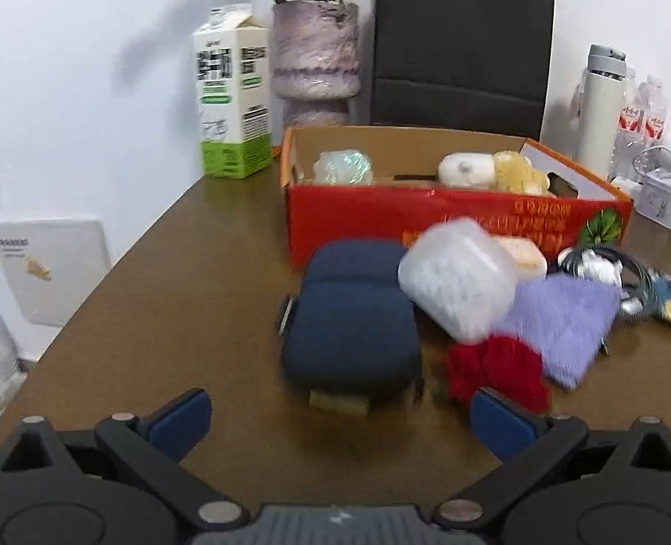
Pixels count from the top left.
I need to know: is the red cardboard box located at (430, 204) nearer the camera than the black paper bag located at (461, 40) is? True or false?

true

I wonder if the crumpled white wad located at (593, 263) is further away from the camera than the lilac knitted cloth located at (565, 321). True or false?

true

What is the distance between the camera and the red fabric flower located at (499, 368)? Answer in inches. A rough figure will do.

7 inches

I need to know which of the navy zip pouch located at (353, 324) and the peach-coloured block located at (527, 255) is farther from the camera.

the peach-coloured block

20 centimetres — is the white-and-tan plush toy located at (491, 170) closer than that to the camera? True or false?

false

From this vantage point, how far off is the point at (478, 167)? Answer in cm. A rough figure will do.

45 centimetres

